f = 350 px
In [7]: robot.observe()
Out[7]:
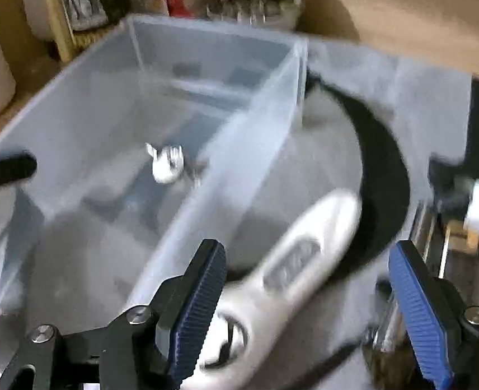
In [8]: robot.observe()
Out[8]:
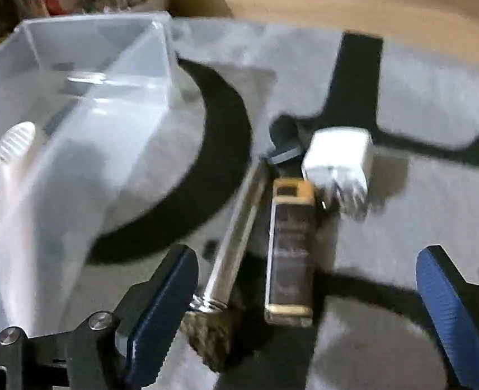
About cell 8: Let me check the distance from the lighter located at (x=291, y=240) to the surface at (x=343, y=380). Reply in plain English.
Best guess: 3.0 inches.
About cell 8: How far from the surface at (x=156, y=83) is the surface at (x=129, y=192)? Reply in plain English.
Best guess: 3.7 inches.
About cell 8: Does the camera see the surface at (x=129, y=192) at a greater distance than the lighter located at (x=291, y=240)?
Yep
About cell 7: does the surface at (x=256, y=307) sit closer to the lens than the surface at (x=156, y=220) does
Yep
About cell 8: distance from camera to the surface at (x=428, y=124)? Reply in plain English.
9.3 inches, roughly.
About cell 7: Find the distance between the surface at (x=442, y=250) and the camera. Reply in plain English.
It's 7.0 inches away.
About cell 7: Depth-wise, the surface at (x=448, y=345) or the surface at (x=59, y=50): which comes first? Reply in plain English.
Closer: the surface at (x=448, y=345)
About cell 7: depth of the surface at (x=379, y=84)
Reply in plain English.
Roughly 11.5 inches.
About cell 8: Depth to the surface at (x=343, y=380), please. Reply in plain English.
Approximately 5.6 inches.
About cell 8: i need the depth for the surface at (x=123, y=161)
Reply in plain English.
Estimated at 9.4 inches.
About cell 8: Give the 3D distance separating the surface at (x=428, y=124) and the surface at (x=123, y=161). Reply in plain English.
Roughly 9.1 inches in a straight line.
